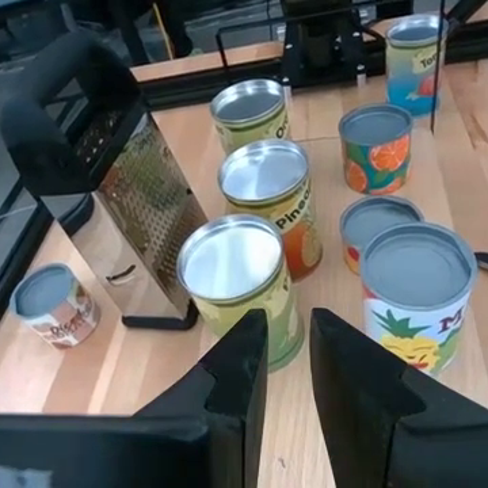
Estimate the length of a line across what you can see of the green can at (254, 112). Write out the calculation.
True span: about 6.2 cm
Endpoints: (216, 123), (286, 104)
Apparent span = sqrt((286 - 216)^2 + (123 - 104)^2) = 73 px
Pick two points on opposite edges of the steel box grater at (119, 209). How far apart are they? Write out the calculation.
True span: about 25.2 cm
Endpoints: (39, 54), (181, 329)
Apparent span = sqrt((181 - 39)^2 + (329 - 54)^2) = 309 px
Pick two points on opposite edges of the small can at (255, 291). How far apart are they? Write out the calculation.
True span: about 5.9 cm
Endpoints: (198, 306), (290, 283)
Apparent span = sqrt((290 - 198)^2 + (306 - 283)^2) = 95 px
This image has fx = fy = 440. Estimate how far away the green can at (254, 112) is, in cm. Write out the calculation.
Distance = focal length * true span / apparent span = 440 * 6.2 / 73 = 37.4 cm
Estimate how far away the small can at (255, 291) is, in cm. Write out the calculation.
Distance = focal length * true span / apparent span = 440 * 5.9 / 95 = 27.3 cm
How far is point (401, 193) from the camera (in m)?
0.411
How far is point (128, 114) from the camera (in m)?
0.339
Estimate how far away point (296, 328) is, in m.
0.312
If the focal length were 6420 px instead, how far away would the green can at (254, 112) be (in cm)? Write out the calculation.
Distance = focal length * true span / apparent span = 6420 * 6.2 / 73 = 545.3 cm
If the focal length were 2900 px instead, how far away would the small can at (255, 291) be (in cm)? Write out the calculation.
Distance = focal length * true span / apparent span = 2900 * 5.9 / 95 = 180.1 cm
